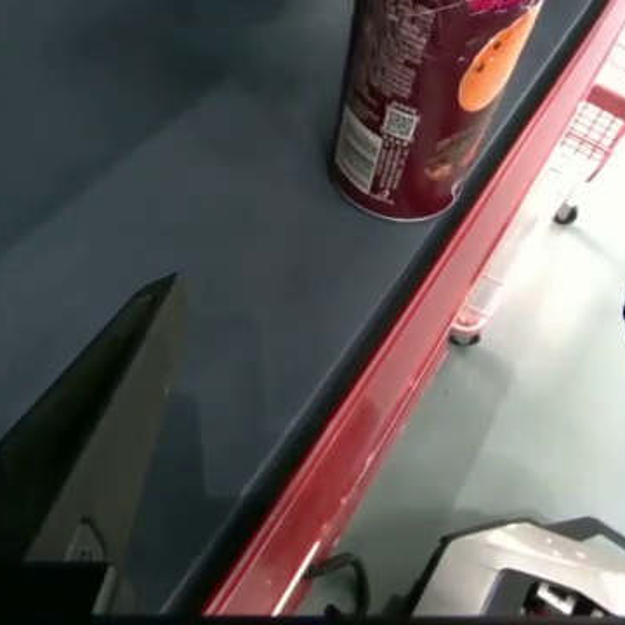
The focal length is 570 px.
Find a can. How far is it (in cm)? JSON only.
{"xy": [434, 51], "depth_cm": 19.2}
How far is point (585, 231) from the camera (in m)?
1.61
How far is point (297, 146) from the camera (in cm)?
28.1
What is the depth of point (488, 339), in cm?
138.1
